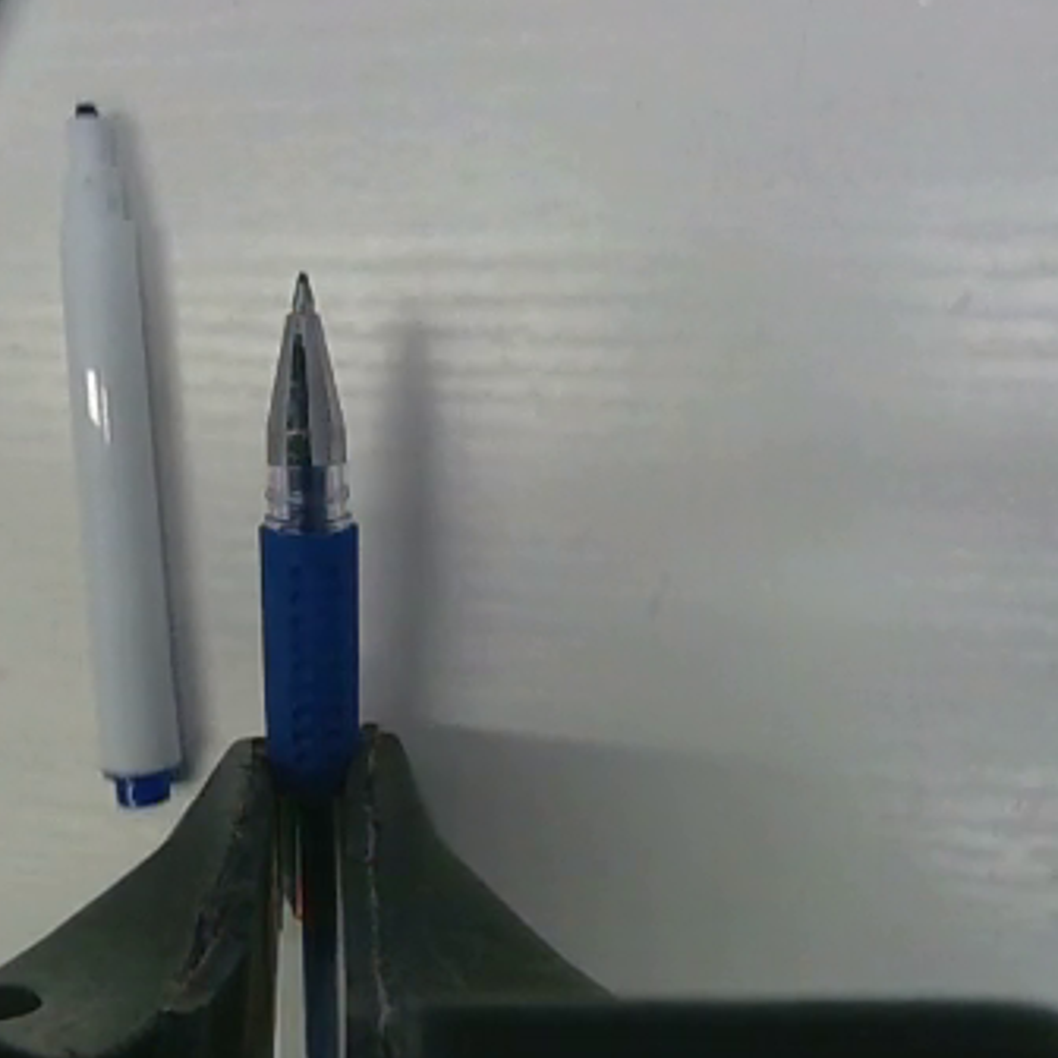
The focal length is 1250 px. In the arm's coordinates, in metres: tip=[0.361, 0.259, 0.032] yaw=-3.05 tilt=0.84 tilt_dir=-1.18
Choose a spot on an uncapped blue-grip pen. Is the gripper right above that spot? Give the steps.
Uncapped blue-grip pen: at (310, 615)
Spot straight below the gripper: (320, 767)
Error right in the picture ~ 0.006 m
Error up in the picture ~ 0.020 m
Picture right, in the arm's axes = (cos(yaw), sin(yaw)) = (cos(-3.05), sin(-3.05)) = (-0.996, -0.091)
Picture up, in the arm's axes = (-sin(yaw), cos(yaw)) = (0.091, -0.996)
Move = error right * picture right + error up * picture up = 0.006 * (-0.996, -0.091) + 0.020 * (0.091, -0.996) = (-0.004, -0.020) m
New position = tip + move = (0.361, 0.259) + (-0.004, -0.020) = (0.357, 0.239) m
Length of the move = sqrt((-0.004)**2 + (-0.020)**2) = 0.02040 m
Lined up (within 0.02 m)? 0.02040 >= 0.02, so no
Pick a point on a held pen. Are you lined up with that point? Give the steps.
Held pen: at (118, 489)
Spot straight below the gripper: (320, 767)
Error right in the picture ~ -0.024 m
Error up in the picture ~ 0.033 m
Picture right, in the arm's axes = (cos(yaw), sin(yaw)) = (cos(-3.05), sin(-3.05)) = (-0.996, -0.091)
Picture up, in the arm's axes = (-sin(yaw), cos(yaw)) = (0.091, -0.996)
Move = error right * picture right + error up * picture up = -0.024 * (-0.996, -0.091) + 0.033 * (0.091, -0.996) = (0.027, -0.031) m
New position = tip + move = (0.361, 0.259) + (0.027, -0.031) = (0.388, 0.228) m
Length of the move = sqrt(0.027**2 + (-0.031)**2) = 0.041 m
Lined up (within 0.02 m)? 0.041 >= 0.02, so no
